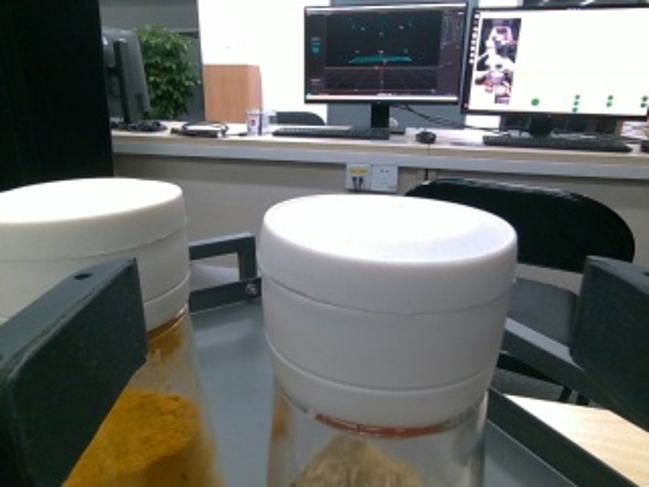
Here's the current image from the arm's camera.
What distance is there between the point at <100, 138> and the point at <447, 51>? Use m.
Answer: Around 1.262 meters
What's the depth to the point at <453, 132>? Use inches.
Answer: Around 68.6 inches
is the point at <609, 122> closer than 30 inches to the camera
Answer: No
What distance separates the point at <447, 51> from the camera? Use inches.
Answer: Around 65.5 inches
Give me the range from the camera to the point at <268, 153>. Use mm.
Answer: Around 1550 millimeters
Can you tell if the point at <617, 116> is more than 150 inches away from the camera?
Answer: No
